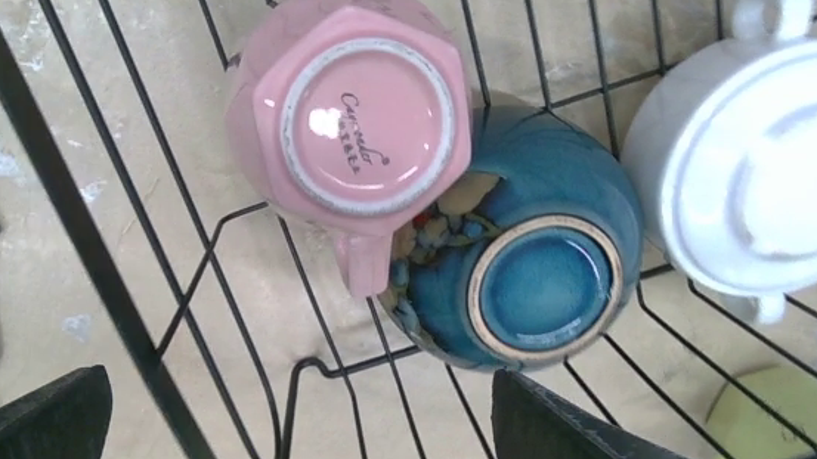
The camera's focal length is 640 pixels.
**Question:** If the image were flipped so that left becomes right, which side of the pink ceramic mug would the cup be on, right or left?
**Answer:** Left.

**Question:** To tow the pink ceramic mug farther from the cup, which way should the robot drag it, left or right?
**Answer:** Left.

